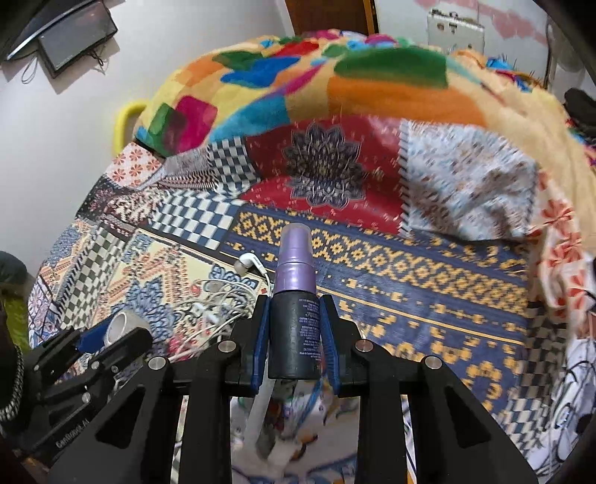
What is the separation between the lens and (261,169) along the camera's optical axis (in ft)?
1.042

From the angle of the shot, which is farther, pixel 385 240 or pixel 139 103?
pixel 139 103

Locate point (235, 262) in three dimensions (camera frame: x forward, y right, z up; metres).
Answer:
(0.198, -0.049, -0.014)

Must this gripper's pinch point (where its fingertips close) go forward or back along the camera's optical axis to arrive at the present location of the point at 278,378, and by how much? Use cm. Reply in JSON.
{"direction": "back", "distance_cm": 3.8}

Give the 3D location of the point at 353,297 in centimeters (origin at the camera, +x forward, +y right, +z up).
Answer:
(16.1, 4.5, -3.7)

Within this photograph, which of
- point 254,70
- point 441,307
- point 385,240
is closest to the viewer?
point 441,307

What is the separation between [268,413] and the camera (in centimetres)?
13.1

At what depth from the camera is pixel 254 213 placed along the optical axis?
0.223 m

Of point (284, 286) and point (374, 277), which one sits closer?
point (284, 286)

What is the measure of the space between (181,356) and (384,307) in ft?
0.561

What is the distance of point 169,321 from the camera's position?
7.38 inches

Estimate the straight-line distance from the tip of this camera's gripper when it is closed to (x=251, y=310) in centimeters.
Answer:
5.7

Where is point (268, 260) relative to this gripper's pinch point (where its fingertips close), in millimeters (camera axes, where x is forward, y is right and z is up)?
(65, -21, 25)

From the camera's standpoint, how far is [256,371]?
0.225 feet

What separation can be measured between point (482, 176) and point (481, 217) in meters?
0.041

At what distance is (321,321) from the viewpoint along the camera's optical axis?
103 millimetres

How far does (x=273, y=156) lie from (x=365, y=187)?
0.428 feet

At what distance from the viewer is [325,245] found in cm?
18.8

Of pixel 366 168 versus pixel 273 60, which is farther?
pixel 273 60

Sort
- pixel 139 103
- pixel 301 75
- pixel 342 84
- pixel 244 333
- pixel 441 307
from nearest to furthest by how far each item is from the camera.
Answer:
pixel 244 333
pixel 441 307
pixel 342 84
pixel 301 75
pixel 139 103

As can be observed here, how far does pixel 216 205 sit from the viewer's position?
245 millimetres

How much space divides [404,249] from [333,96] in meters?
0.184

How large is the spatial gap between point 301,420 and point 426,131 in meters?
0.275

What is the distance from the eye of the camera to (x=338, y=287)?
0.167 m

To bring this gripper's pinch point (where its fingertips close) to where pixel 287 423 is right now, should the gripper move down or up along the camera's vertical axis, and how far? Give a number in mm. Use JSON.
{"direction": "down", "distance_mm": 86}

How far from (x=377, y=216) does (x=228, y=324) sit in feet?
0.607

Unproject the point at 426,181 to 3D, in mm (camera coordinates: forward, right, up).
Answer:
(188, 131, 63)
